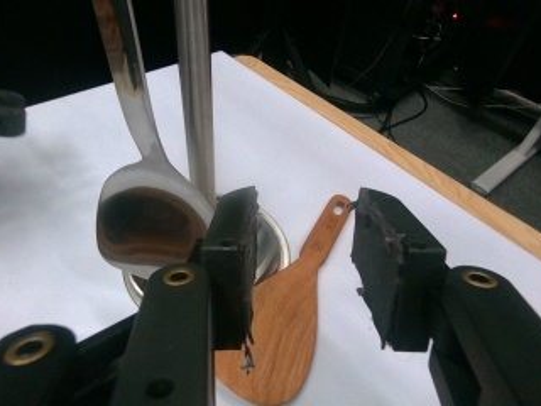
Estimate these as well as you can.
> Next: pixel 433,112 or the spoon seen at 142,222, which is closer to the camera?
The spoon seen at 142,222.
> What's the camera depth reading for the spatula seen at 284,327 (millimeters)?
289 millimetres.
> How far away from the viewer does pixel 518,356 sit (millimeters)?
51 millimetres.
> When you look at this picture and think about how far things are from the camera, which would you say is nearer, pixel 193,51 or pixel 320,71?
Pixel 193,51.
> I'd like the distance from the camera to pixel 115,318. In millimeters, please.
289 millimetres.
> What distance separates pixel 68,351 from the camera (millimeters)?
54 millimetres.
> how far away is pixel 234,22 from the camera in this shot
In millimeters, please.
1465 millimetres.
